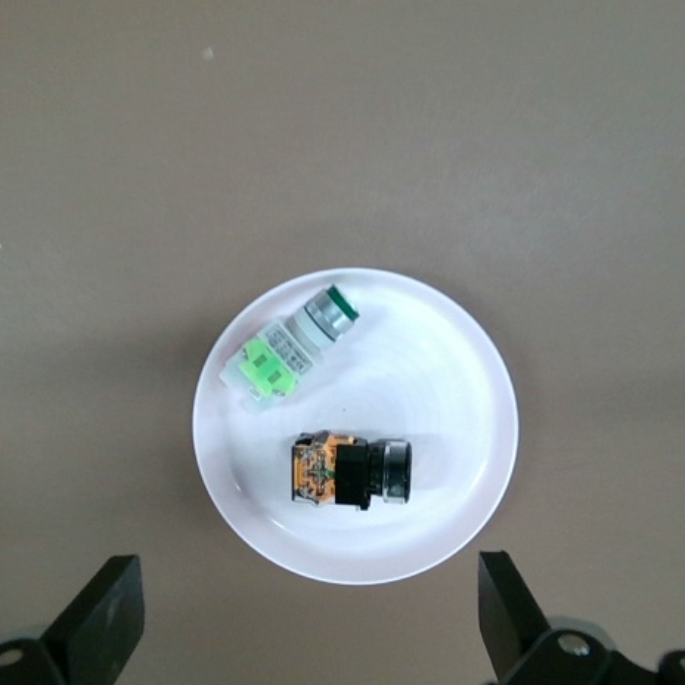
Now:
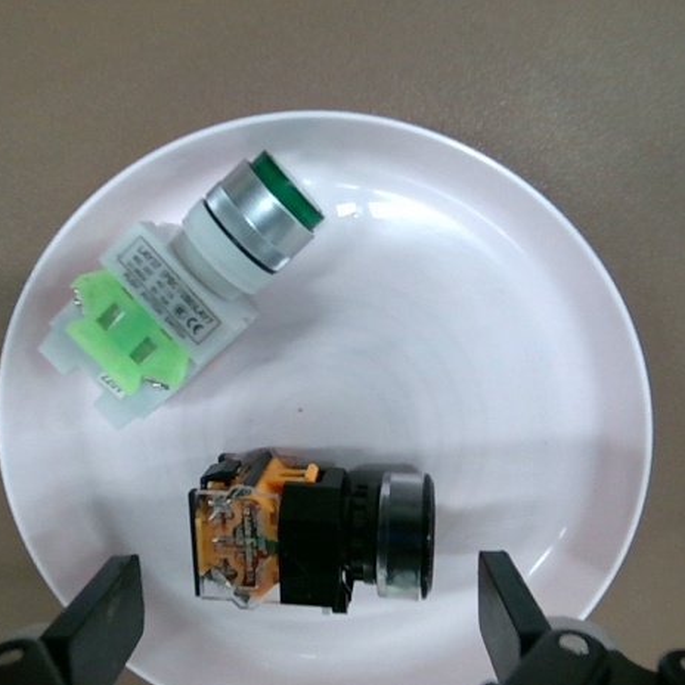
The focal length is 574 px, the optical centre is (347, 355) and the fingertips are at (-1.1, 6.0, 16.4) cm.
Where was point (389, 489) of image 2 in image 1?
[389, 449]
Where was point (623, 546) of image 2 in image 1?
[504, 483]
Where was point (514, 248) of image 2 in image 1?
[452, 331]
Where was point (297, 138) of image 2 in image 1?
[348, 278]
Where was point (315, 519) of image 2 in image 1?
[353, 460]
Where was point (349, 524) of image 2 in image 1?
[369, 463]
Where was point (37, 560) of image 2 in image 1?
[207, 485]
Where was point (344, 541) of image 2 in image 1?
[367, 472]
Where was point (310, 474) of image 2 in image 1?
[350, 440]
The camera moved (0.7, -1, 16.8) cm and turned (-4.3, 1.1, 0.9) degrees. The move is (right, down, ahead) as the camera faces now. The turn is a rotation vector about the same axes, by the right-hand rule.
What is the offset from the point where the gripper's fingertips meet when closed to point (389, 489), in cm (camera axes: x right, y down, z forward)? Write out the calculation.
In image 1: (389, 449)
Lens distortion: small
Corrected for the turn = (389, 449) rotated by (4.3, -1.1, -0.9) degrees = (379, 405)
Disparity in y = 405 - 489 = -84 px
Pixels from centre = 405 - 355 = 50 px
Depth = (focal length * move down - pixels from centre * move ahead) / disparity = (574 * (-1) - 50 * 16.8) / (-84) = (-574 - 840) / (-84) = -1414 / (-84) = 16.8 cm
Right of the camera = (x - centre x) * depth / focal length = (389 - 347) * 16.8 / 574 = 1.2 cm
Down from the camera = (y - centre y) * depth / focal length = (489 - 355) * 16.8 / 574 = 3.9 cm
Offset = (right, down, depth) - fingertips = (1.2, 3.9, 16.8) - (-1.1, 6.0, 16.4) = (2.3, -2.1, 0.4) cm
If I closed now, would that point be between the fingertips? no
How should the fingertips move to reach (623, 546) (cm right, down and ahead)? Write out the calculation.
In image 1: (504, 483)
Lens distortion: small
Corrected for the turn = (504, 483) rotated by (4.3, -1.1, -0.9) degrees = (492, 436)
Disparity in x = 492 - 623 = -131 px
Pixels from centre = 492 - 347 = 145 px
Depth = (focal length * move right - pixels from centre * move ahead) / disparity = (574 * 0.7 - 145 * 16.8) / (-131) = (401.8 - 2436) / (-131) = -2034.2 / (-131) = 15.5 cm
Right of the camera = (x - centre x) * depth / focal length = (623 - 347) * 15.5 / 574 = 7.5 cm
Down from the camera = (y - centre y) * depth / focal length = (546 - 355) * 15.5 / 574 = 5.2 cm
Offset = (right, down, depth) - fingertips = (7.5, 5.2, 15.5) - (-1.1, 6.0, 16.4) = (8.6, -0.8, -0.9) cm
If I closed now, would that point be between the fingertips? no
